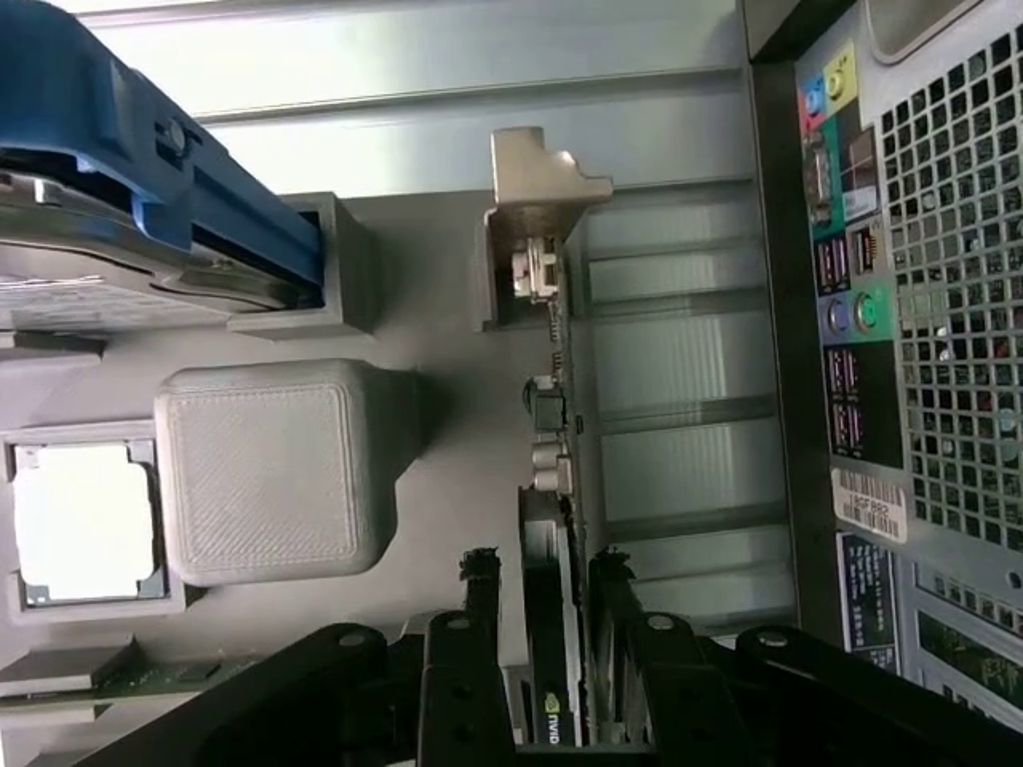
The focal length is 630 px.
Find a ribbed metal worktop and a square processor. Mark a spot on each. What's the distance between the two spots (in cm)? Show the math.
Ribbed metal worktop: pixel (478, 95), depth ≈ 22.3 cm
Square processor: pixel (85, 520), depth ≈ 20.3 cm
Gap across the image ≈ 19.5 cm
Depth gap = 22.3 - 20.3 = 2.0 cm
Straight-line distance = sqrt(gap across the image^2 + depth gap^2) = sqrt(19.5^2 + 2.0^2) = 19.6 cm
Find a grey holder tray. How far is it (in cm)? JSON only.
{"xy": [430, 320], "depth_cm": 21.9}
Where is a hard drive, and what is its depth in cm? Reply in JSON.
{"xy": [159, 174], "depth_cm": 8.9}
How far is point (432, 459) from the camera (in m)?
0.22
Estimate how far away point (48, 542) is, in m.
0.20
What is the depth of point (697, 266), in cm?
22.6
